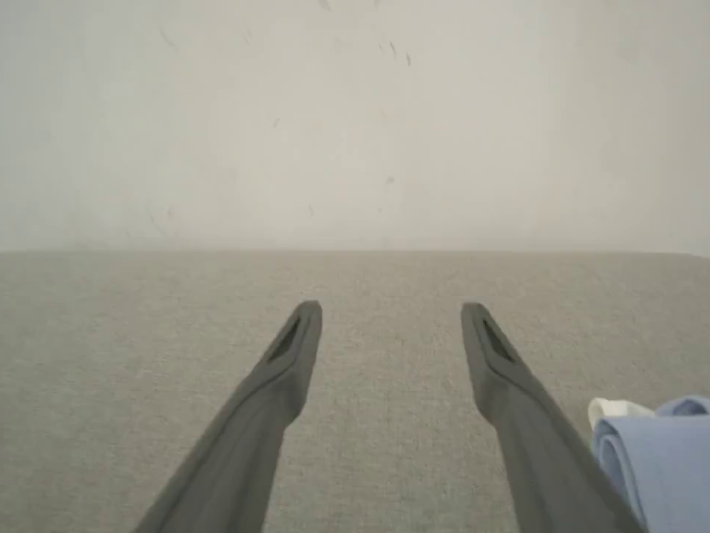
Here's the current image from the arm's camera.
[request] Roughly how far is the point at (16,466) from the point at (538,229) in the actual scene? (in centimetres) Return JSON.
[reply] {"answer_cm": 61.3}
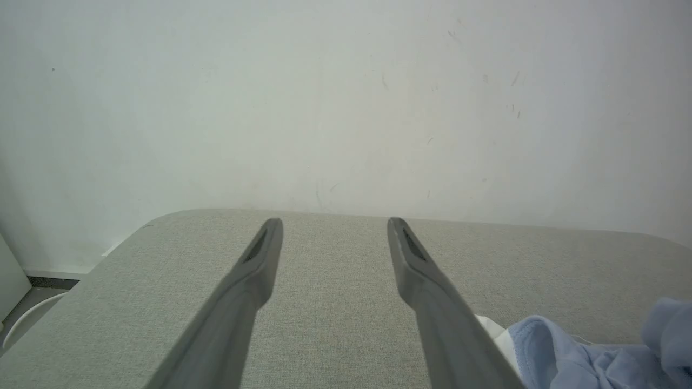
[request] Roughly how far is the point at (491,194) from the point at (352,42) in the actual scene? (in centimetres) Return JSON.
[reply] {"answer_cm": 48.0}
